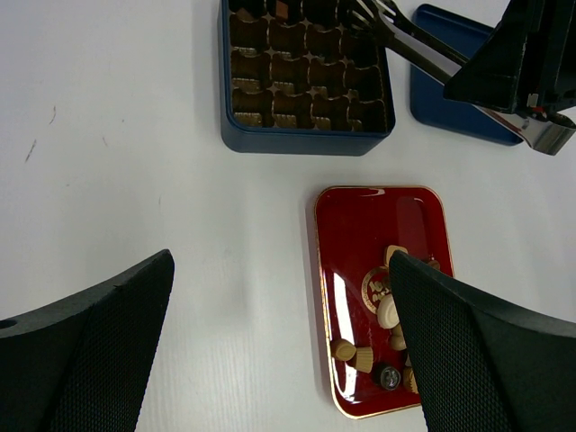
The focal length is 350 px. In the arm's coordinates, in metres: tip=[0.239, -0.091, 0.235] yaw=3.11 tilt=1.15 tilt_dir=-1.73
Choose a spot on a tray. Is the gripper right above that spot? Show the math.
Tray: pixel (361, 220)
Going straight down, the gripper lands at: (225, 289)
Gap right in the image: about 0.152 m
Gap up in the image: about 0.078 m
Image right, in the arm's axes = (cos(yaw), sin(yaw)) = (cos(3.11), sin(3.11)) = (-1.000, 0.032)
Image up, in the arm's axes = (-sin(yaw), cos(yaw)) = (-0.032, -1.000)
Move = gap right * image right + gap up * image up = 0.152 * (-1.000, 0.032) + 0.078 * (-0.032, -1.000) = (-0.154, -0.073) m
Goal = tip + move = (0.239, -0.091) + (-0.154, -0.073) = (0.085, -0.164) m
Length of the move = sqrt((-0.154)^2 + (-0.073)^2) = 0.170 m
Lined up (within 0.02 m)? 0.170 >= 0.02, so no
